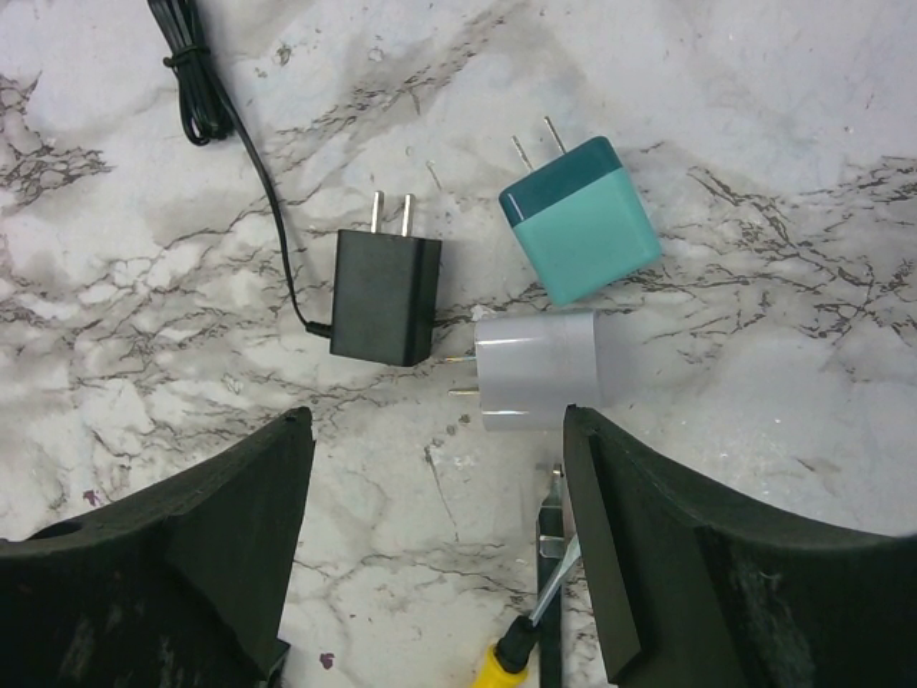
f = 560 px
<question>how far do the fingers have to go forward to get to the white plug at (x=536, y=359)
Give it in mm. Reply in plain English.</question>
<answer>Close to 41 millimetres.</answer>
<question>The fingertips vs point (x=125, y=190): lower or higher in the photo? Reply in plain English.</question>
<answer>The fingertips are lower in the photo.</answer>
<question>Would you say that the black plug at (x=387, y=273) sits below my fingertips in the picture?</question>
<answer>No.</answer>
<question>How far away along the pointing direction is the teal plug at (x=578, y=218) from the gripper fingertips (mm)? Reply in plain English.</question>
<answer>69 millimetres along the approach axis.</answer>
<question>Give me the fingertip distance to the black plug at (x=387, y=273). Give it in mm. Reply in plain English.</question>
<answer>Around 77 millimetres to the black plug at (x=387, y=273).</answer>
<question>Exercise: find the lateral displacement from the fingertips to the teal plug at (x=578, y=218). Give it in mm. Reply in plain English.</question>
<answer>Maybe 44 millimetres to the right.</answer>
